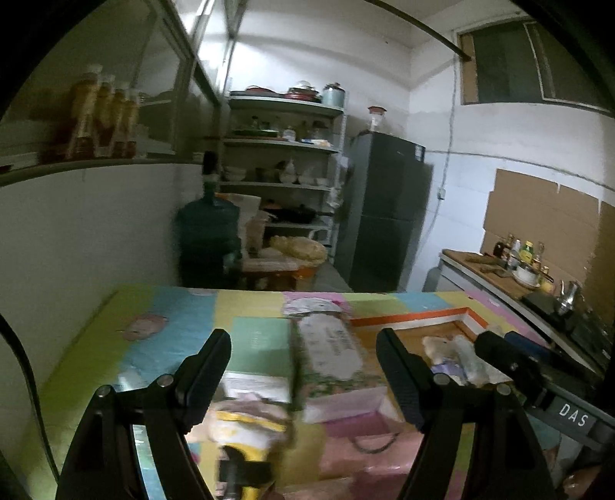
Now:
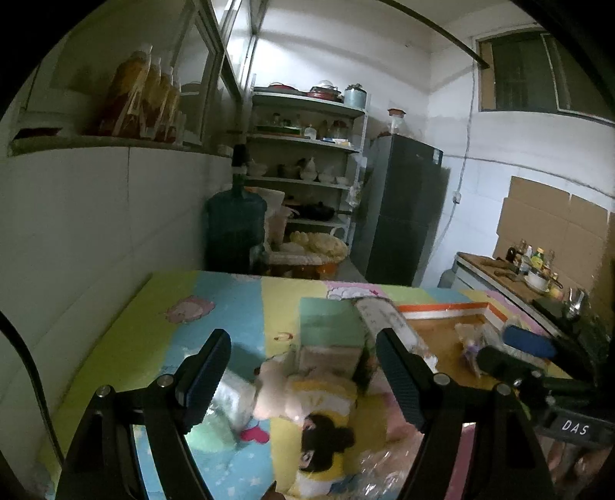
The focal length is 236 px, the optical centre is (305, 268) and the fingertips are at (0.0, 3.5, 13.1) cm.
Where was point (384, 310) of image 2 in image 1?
[330, 328]
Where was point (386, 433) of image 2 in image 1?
[320, 468]
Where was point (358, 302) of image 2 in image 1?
[303, 319]
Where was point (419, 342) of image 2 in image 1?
[365, 367]
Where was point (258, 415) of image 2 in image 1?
[187, 438]
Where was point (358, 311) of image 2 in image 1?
[299, 330]
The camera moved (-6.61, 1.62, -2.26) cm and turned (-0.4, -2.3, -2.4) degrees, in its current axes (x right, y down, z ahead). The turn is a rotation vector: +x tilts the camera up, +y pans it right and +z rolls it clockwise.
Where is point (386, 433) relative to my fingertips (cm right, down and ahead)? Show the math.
Match in image 1: (320, 468)
Lens distortion: too large to triangulate
Estimated depth ≈ 18.7 cm
Right of the camera ≈ 8.2 cm
Down from the camera ≈ 16.8 cm
From the fingertips = (right, down, depth) - fingertips = (8.2, 16.8, 18.7) - (0.0, 3.5, 13.1) = (8.2, 13.3, 5.6) cm
Is that point where the fingertips would close? no
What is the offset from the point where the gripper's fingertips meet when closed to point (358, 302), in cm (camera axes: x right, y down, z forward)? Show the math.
Match in image 1: (303, 319)
Lens distortion: small
With the camera's turn undone = (303, 319) rotated by (0.4, 2.3, 2.4) degrees = (310, 317)
Disparity in x = 310 - 358 = -48 px
Pixels from centre = 310 - 305 = 5 px
Depth = (focal length × move right - pixels from centre × move ahead) / disparity = (236 × (-6.61) - 5 × (-2.26)) / (-48) = (-1559.96 - (-11.3)) / (-48) = -1548.66 / (-48) = 32.3 cm
Right of the camera ≈ 7.5 cm
Down from the camera ≈ 4.8 cm
From the fingertips = (right, down, depth) - fingertips = (7.5, 4.8, 32.3) - (0.0, 3.5, 13.1) = (7.5, 1.3, 19.2) cm
Is that point where the fingertips would close? no
